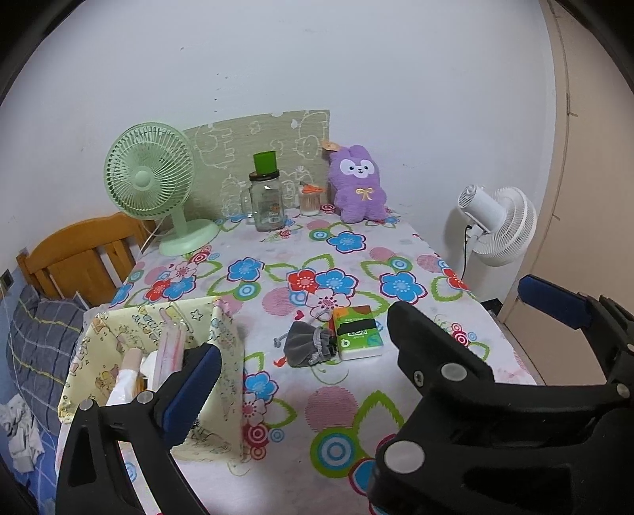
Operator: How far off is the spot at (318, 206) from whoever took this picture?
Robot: I'd say 63.9 cm.
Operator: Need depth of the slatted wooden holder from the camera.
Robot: I can't answer that: there isn't a slatted wooden holder in the photo.
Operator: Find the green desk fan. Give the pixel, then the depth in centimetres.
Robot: (148, 178), 35.6 cm
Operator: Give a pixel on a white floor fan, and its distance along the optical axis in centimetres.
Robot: (497, 226), 61.0 cm
